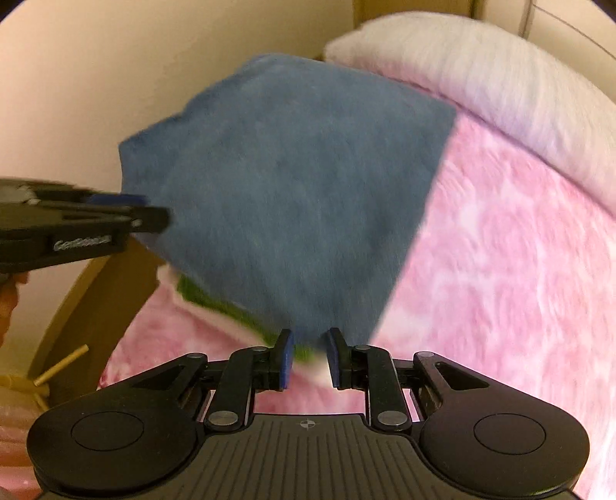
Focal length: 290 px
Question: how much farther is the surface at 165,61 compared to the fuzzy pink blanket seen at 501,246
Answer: My estimate is 49.3 cm.

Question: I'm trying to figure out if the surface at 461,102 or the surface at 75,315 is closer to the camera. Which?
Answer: The surface at 461,102 is nearer the lens.

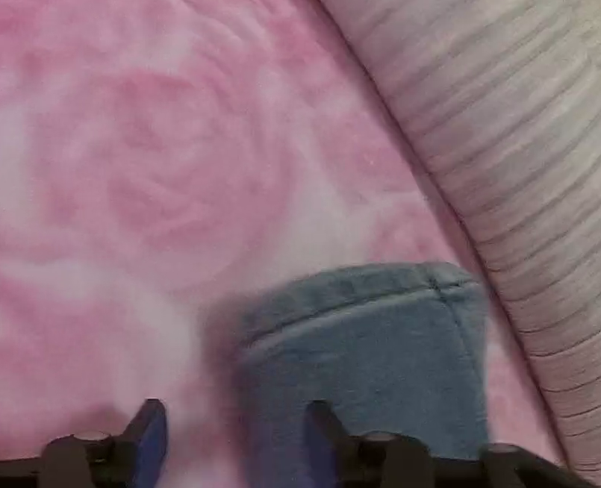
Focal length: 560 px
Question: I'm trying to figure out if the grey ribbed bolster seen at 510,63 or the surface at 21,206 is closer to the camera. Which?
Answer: The surface at 21,206 is nearer the lens.

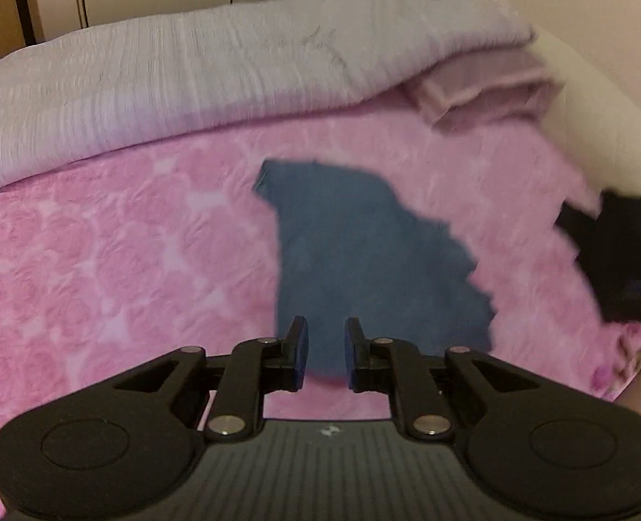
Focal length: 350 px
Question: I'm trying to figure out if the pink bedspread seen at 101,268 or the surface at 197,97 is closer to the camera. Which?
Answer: The pink bedspread seen at 101,268 is nearer the lens.

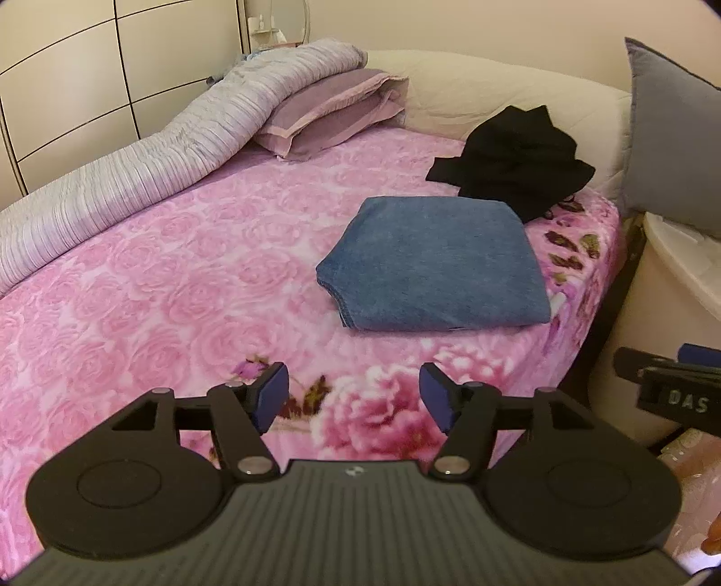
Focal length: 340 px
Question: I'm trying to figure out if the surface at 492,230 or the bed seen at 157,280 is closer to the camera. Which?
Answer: The surface at 492,230 is nearer the lens.

